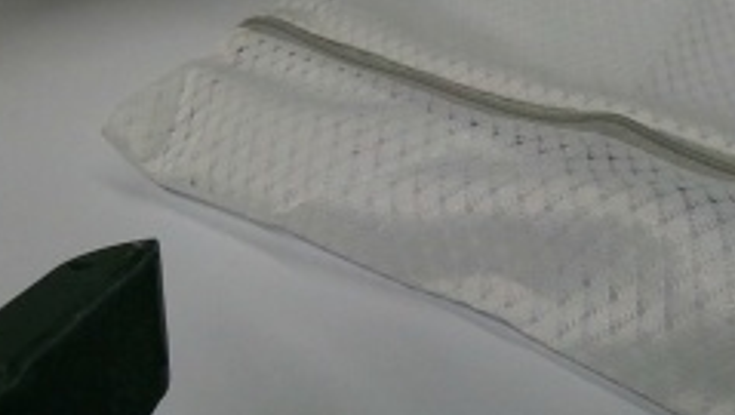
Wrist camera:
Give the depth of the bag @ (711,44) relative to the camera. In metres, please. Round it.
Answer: The depth is 0.22 metres.
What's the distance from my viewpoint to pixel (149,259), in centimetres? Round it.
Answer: Pixel (149,259) sits about 8 centimetres away.
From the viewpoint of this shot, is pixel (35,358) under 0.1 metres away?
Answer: yes
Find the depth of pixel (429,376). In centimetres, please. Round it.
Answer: Estimated at 15 centimetres.
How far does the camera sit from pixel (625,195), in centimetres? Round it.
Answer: Pixel (625,195) sits about 17 centimetres away.
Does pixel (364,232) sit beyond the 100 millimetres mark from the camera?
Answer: yes
